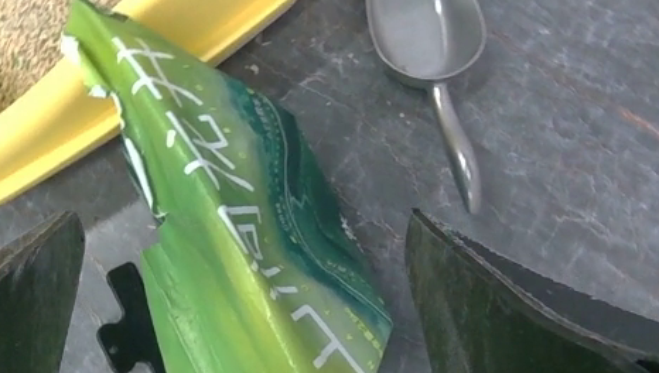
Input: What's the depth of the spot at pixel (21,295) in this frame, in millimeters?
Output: 104 millimeters
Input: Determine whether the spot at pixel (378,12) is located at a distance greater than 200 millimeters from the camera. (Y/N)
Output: Y
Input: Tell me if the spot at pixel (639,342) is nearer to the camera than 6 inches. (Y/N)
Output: Y
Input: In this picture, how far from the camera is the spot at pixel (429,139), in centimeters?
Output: 46.9 centimeters
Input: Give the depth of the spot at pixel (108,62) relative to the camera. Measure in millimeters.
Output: 271 millimeters
